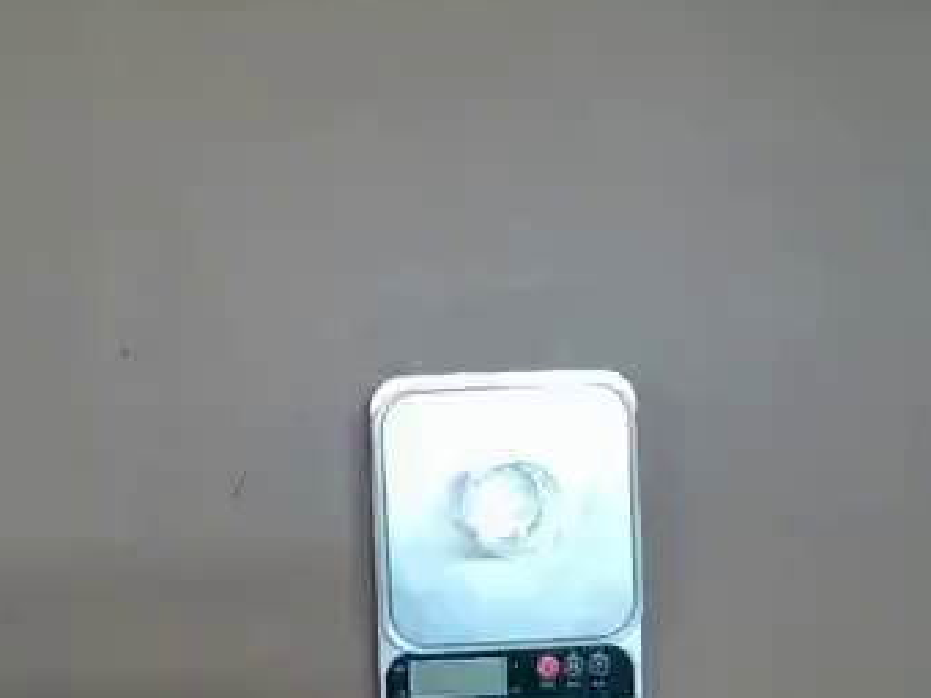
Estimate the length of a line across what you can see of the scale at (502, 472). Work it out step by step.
Actual span: about 14.2 cm
Edges: (377, 558), (640, 550)
Span in the image = sqrt((640 - 377)^2 + (558 - 550)^2) = 263 px
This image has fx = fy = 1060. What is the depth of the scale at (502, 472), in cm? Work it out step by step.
Distance = focal length * actual span / span in the image = 1060 * 14.2 / 263 = 57.2 cm
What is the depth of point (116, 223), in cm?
59.9
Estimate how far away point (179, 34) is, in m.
0.59
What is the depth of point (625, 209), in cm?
59.7
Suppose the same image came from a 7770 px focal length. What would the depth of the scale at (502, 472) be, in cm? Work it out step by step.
Distance = focal length * actual span / span in the image = 7770 * 14.2 / 263 = 419.5 cm
